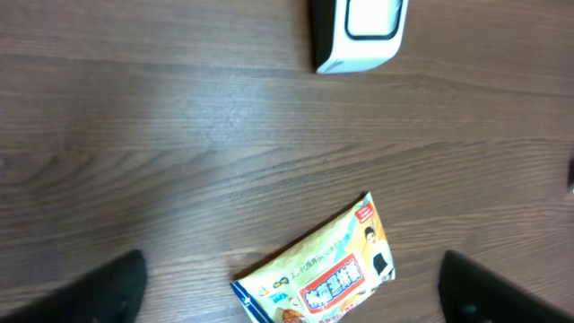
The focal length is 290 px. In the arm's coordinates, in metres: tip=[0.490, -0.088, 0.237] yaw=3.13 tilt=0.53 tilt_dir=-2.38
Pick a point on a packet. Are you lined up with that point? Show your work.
Packet: at (324, 276)
Going straight down, the gripper lands at: (199, 173)
Error right in the picture ~ 0.140 m
Error up in the picture ~ -0.129 m
Picture right, in the arm's axes = (cos(yaw), sin(yaw)) = (cos(3.13), sin(3.13)) = (-1.000, 0.012)
Picture up, in the arm's axes = (-sin(yaw), cos(yaw)) = (-0.012, -1.000)
Move = error right * picture right + error up * picture up = 0.140 * (-1.000, 0.012) + (-0.129) * (-0.012, -1.000) = (-0.138, 0.131) m
New position = tip + move = (0.490, -0.088) + (-0.138, 0.131) = (0.352, 0.043) m
Distance to move = sqrt((-0.138)**2 + 0.131**2) = 0.190 m
Lined up (within 0.02 m)? 0.190 >= 0.02, so no
